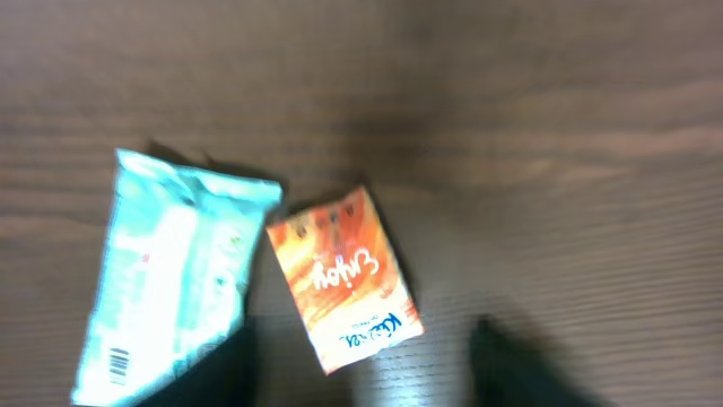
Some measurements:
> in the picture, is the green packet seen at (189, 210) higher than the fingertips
Yes
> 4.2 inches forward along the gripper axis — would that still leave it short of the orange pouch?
No
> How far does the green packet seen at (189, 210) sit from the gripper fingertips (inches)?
5.0 inches
